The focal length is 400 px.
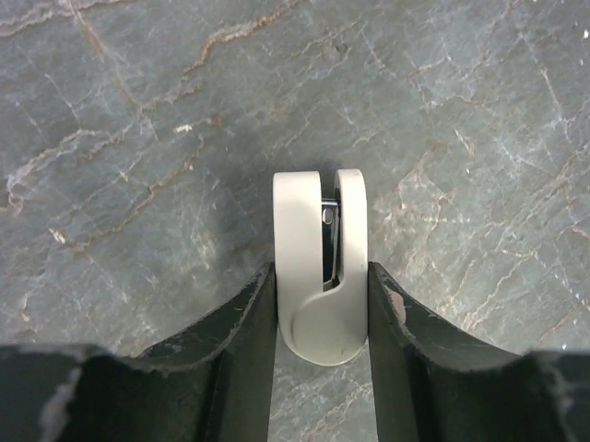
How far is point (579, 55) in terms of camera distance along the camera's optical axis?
0.150 meters

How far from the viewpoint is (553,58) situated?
14.9 cm

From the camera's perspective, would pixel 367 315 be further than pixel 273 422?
No

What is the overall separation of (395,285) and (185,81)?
0.100 meters

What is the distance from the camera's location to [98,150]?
14.5 centimetres

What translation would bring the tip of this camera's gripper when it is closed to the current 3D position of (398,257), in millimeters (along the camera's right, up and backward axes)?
(31, 4, -10)

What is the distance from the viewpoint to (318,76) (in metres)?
0.145

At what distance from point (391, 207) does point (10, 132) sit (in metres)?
0.137

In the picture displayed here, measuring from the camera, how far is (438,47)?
0.146 metres

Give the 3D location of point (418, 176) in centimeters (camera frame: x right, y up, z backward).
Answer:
(4.9, 1.8, -15.4)

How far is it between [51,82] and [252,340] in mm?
116

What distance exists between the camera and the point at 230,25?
141mm

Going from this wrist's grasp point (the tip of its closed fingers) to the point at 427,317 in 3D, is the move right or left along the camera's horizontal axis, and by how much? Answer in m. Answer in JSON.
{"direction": "right", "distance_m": 0.020}

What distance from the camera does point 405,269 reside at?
0.523 ft

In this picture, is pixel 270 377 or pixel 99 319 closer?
pixel 270 377

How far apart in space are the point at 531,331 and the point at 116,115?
0.190 metres

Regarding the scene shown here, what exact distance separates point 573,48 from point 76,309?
21.7cm

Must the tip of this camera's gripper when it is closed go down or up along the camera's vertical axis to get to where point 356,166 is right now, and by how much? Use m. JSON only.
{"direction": "up", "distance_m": 0.040}

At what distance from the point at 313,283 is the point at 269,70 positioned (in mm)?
77

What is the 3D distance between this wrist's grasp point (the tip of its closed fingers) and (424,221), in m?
0.046

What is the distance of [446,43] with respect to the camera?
0.479 feet

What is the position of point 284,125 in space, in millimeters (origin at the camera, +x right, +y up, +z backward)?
(-4, 35, -148)

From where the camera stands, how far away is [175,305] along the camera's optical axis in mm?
156

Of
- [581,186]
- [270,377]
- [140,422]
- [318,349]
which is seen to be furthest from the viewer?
[581,186]

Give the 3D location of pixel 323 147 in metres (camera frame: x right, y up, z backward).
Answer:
(0.011, 0.028, -0.150)

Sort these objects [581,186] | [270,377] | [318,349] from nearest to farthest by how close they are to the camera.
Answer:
[270,377] → [318,349] → [581,186]

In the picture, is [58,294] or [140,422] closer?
[140,422]
